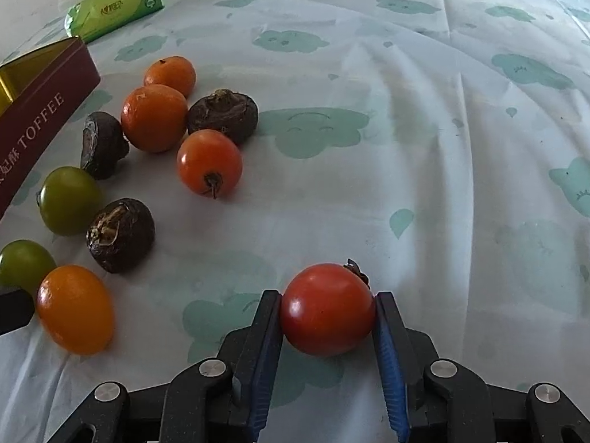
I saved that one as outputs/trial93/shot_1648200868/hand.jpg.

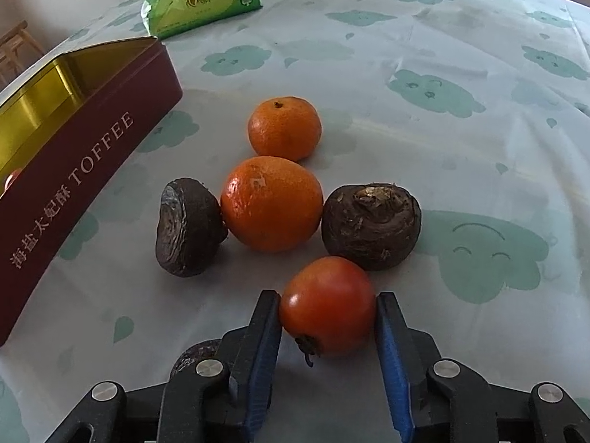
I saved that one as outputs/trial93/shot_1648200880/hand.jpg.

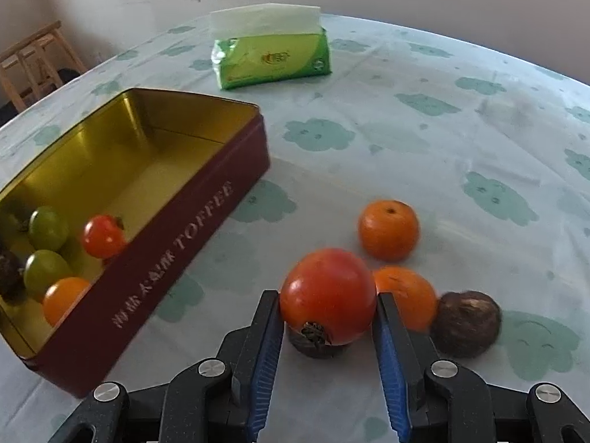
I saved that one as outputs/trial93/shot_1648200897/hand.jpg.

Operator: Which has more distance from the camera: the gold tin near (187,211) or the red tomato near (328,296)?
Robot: the gold tin
